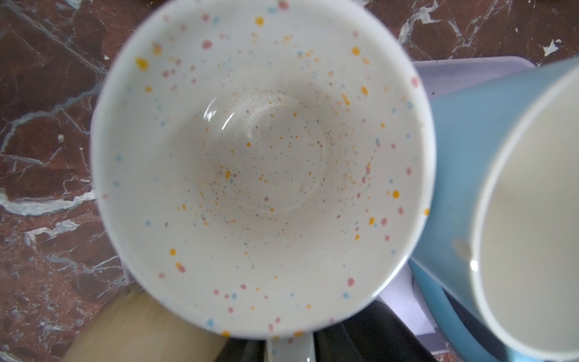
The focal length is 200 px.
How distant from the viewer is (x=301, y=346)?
63 mm

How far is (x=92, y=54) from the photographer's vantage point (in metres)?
0.128

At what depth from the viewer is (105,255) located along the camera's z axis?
0.151m

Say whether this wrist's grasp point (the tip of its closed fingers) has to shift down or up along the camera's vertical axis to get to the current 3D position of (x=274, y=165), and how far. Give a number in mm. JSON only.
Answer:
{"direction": "up", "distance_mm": 60}

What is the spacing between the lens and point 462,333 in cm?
10.1

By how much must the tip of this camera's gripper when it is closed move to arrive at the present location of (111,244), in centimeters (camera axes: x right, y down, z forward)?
(-13.0, -0.7, 5.6)

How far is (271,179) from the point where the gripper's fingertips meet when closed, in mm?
63

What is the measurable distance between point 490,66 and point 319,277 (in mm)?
183

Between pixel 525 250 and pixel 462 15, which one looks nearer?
pixel 525 250

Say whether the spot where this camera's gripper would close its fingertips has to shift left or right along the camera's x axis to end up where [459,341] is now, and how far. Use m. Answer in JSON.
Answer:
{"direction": "right", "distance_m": 0.085}

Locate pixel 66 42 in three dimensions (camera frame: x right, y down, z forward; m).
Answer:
(-0.138, -0.080, 0.126)

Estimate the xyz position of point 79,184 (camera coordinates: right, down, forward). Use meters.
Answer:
(-0.145, 0.003, 0.141)

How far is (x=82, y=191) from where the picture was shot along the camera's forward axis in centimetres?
14.2

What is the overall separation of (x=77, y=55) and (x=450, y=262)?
0.702 feet

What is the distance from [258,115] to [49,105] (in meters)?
0.137

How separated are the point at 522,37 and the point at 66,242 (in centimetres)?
36.4

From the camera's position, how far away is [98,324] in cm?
8.9

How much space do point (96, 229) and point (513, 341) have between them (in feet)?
0.731

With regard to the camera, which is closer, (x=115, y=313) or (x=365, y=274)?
(x=365, y=274)

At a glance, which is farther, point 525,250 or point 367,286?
point 525,250

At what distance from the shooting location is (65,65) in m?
0.128

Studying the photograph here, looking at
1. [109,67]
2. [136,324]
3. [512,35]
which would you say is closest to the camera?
[136,324]

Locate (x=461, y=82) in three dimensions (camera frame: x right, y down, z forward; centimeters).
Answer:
(12.6, -6.7, 14.9)

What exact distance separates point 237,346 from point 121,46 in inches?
6.67

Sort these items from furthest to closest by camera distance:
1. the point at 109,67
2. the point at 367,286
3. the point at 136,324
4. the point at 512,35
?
1. the point at 512,35
2. the point at 109,67
3. the point at 136,324
4. the point at 367,286

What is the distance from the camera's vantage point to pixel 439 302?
0.376 feet

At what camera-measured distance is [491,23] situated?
0.483 ft
